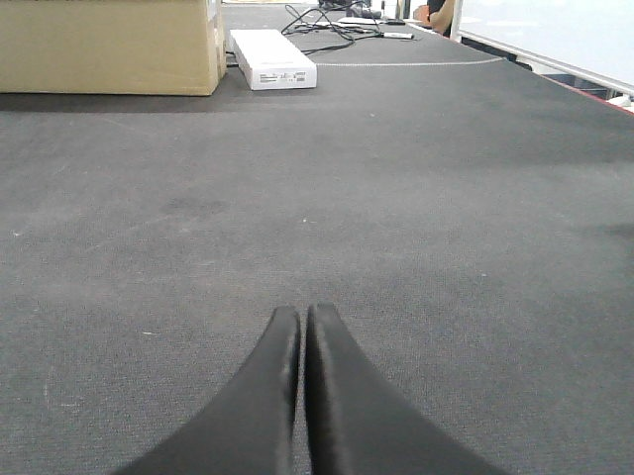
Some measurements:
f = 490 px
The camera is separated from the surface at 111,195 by 22 inches.
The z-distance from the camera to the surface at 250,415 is 3 inches.
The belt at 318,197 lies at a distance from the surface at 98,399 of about 13 inches.
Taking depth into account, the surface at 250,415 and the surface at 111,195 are 21 inches apart.
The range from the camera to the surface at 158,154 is 27 inches.
